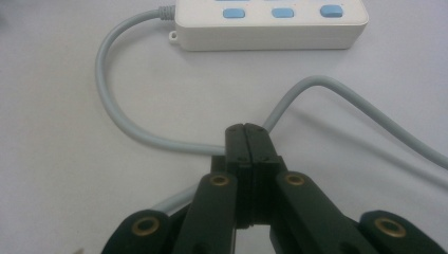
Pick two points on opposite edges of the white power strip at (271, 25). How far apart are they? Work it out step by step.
Real size ≈ 15.7 cm
Edge pixels: (176, 25), (365, 25)
Size in pixels = 365 - 176 = 189 px
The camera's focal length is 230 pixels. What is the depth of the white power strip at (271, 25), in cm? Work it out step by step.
Distance from the camera = focal length × real size / size in pixels = 230 × 15.7 / 189 = 19.1 cm
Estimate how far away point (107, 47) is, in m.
0.200
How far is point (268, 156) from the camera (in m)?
0.084
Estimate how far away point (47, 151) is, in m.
0.169
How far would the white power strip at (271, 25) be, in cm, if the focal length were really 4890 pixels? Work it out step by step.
Distance from the camera = focal length × real size / size in pixels = 4890 × 15.7 / 189 = 406.2 cm
